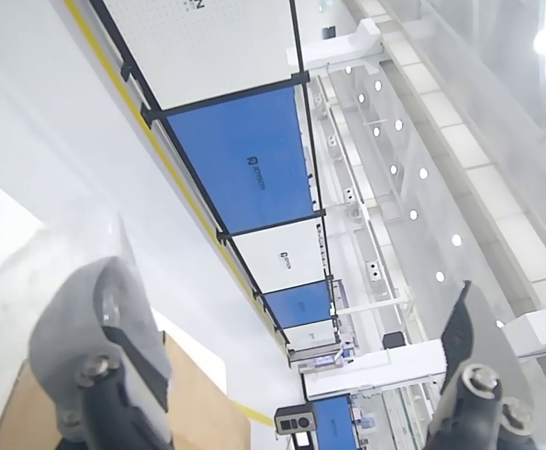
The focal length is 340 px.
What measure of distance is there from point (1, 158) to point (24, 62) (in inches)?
19.22

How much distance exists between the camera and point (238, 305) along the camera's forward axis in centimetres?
371.8

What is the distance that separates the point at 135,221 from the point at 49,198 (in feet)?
2.074

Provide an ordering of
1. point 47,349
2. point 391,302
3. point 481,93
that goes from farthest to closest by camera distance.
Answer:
point 391,302 → point 481,93 → point 47,349

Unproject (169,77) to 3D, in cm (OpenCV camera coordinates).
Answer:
(-67.4, -95.7, 232.1)

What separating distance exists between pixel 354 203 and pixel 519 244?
3.385 meters

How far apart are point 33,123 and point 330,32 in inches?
305.40

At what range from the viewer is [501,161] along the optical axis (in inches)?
220.51

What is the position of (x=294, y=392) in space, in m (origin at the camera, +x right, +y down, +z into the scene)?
(0.382, 2.985, 5.640)

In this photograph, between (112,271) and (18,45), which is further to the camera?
(18,45)

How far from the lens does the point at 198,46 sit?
2.203 m

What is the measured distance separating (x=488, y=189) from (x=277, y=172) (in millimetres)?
4315

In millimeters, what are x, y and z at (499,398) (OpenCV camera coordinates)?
(52, 40, 68)

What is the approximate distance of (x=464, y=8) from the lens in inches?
231.09

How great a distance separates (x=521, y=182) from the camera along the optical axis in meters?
5.272

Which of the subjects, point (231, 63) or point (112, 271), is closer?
point (112, 271)

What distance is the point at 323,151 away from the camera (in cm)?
783.0

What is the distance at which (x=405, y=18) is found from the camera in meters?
7.246

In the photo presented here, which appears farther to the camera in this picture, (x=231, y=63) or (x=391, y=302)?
(x=391, y=302)

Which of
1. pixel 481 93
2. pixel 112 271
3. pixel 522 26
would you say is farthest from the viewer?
pixel 481 93

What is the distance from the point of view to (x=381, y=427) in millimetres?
6204

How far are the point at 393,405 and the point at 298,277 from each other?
4201mm

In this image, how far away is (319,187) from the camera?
326.0cm
